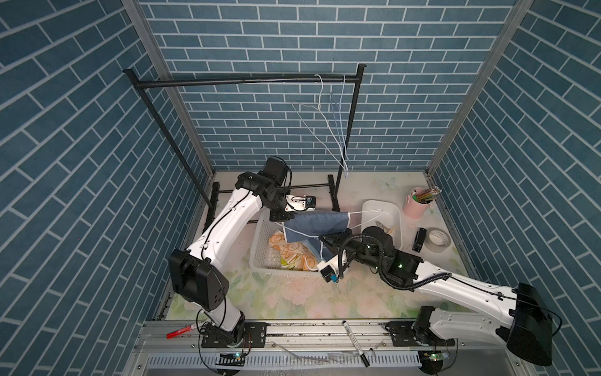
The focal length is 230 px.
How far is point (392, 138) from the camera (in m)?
1.113
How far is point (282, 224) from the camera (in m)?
0.837
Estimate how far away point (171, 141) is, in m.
0.766
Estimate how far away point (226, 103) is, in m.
0.975
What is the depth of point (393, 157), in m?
1.212
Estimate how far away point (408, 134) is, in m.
1.094
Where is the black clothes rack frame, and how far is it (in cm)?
(135, 78), 60.7 cm
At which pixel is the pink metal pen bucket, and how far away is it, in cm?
(415, 210), 101.8 cm
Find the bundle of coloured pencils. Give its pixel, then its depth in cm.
(428, 194), 94.0 cm
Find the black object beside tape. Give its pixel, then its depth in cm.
(420, 234), 96.8 cm
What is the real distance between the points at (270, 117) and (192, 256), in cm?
71.7
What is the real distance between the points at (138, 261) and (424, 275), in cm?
84.8
